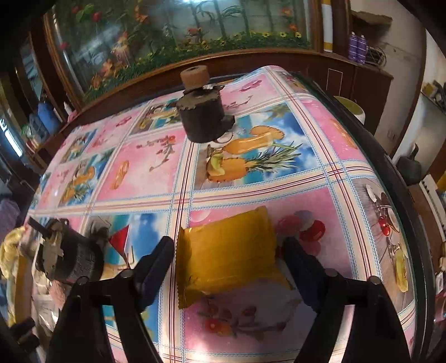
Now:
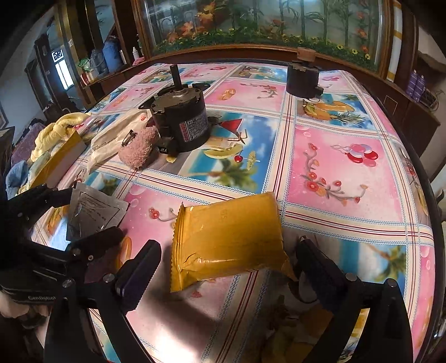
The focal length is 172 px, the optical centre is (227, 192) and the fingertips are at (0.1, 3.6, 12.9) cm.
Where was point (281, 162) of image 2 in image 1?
[171, 303]
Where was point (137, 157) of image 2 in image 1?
[60, 303]
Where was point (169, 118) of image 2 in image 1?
[58, 274]
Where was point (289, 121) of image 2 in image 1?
[182, 210]
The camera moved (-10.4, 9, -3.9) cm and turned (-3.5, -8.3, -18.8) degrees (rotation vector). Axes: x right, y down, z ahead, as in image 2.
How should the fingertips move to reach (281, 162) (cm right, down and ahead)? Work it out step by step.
Match in image 1: (171, 303)
Lens distortion: too large to triangulate
Depth by eye ≈ 16.3 cm
Right of the camera ≈ 5.3 cm
Down from the camera ≈ -2.9 cm
Offset = (right, down, depth) − fingertips = (5.3, -2.9, 16.3) − (0.1, 3.6, 12.9) = (5.2, -6.5, 3.4) cm
Between the fingers? no
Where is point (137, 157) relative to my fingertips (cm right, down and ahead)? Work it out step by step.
Match in image 1: (60, 303)
Lens distortion: too large to triangulate
Depth by eye ≈ 15.8 cm
Right of the camera ≈ -9.3 cm
Down from the camera ≈ -3.6 cm
Offset = (right, down, depth) − fingertips = (-9.3, -3.6, 15.8) − (0.1, 3.6, 12.9) = (-9.4, -7.2, 2.9) cm
Between the fingers? no
